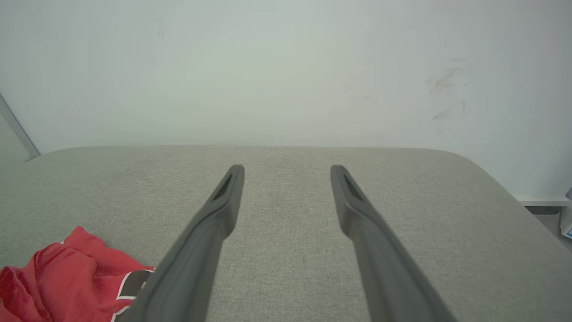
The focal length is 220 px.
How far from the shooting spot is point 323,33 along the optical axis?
1.711 ft

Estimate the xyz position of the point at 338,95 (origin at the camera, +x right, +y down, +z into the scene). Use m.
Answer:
(0.143, -0.171, 0.590)

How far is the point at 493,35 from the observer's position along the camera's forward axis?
0.48 meters

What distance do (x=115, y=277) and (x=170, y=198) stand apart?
15.7 cm

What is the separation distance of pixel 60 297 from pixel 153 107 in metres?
0.60

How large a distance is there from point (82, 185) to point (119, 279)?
0.31 meters

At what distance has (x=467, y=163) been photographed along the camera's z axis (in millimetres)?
428

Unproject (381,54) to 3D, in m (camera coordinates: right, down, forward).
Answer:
(0.235, -0.254, 0.529)

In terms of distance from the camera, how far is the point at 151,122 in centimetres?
70.3

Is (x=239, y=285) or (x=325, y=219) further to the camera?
(x=325, y=219)

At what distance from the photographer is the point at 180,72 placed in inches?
23.96

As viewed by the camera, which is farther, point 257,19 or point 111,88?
point 111,88

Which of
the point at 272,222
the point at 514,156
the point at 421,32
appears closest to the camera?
the point at 272,222

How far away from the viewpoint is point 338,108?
609mm

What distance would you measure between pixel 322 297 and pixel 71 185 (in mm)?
497

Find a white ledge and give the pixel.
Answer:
[543,203]

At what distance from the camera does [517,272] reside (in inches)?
9.15

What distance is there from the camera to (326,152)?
47.9 centimetres

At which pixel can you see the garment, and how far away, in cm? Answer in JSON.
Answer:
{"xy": [67, 279], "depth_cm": 20.6}
